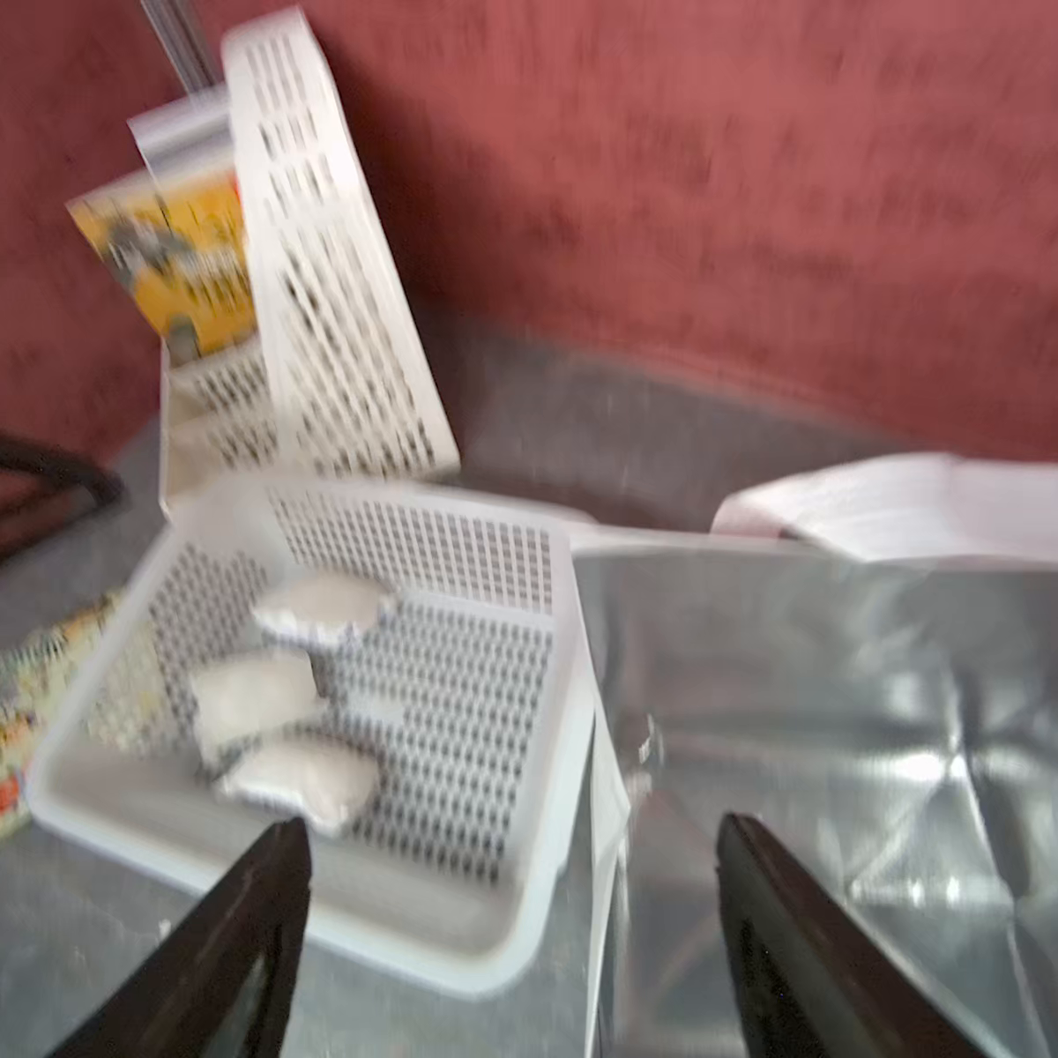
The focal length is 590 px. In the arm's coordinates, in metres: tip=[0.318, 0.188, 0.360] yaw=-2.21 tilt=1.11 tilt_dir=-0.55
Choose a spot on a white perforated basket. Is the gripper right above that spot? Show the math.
White perforated basket: at (465, 692)
Where the gripper would land: (602, 955)
Gap right in the image ≈ -0.095 m
Gap up in the image ≈ 0.161 m
Image right, in the arm's axes = (cos(yaw), sin(yaw)) = (cos(-2.21), sin(-2.21)) = (-0.597, -0.803)
Image up, in the arm's axes = (-sin(yaw), cos(yaw)) = (0.803, -0.597)
Move = gap right × image right + gap up × image up = -0.095 × (-0.597, -0.803) + 0.161 × (0.803, -0.597) = (0.186, -0.020) m
Goal = tip + move = (0.318, 0.188) + (0.186, -0.020) = (0.504, 0.168) m
Length of the move = √(0.186² + (-0.020)²) = 0.187 m
Lined up (within 0.02 m)? 0.187 ≥ 0.02, so no
